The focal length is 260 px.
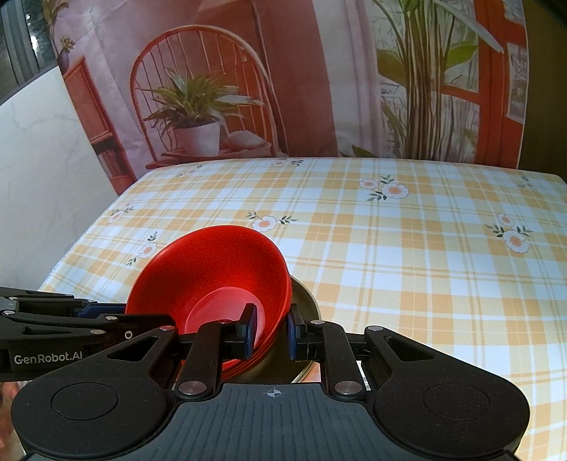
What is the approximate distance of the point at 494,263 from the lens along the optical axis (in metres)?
0.206

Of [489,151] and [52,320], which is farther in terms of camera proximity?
[489,151]

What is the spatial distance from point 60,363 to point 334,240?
0.272 m

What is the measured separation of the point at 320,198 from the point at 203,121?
1.307 feet

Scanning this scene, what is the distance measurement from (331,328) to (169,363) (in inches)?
2.27

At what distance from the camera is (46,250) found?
0.842m

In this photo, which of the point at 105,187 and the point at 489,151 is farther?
the point at 105,187

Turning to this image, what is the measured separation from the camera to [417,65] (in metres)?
0.323

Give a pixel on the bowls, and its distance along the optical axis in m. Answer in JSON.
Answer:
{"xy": [212, 277], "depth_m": 0.204}

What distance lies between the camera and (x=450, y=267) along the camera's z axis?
0.730ft

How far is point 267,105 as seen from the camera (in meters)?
0.502

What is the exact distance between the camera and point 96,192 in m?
0.977

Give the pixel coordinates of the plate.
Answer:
(304, 301)

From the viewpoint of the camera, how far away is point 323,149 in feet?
1.758

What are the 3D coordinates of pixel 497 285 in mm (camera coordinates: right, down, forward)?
(222, 37, 189)

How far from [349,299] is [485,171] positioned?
353 millimetres

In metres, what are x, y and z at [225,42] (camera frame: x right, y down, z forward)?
(-0.093, -0.417, 0.411)

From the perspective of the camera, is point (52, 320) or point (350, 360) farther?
point (52, 320)

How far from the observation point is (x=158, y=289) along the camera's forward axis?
18.4 cm
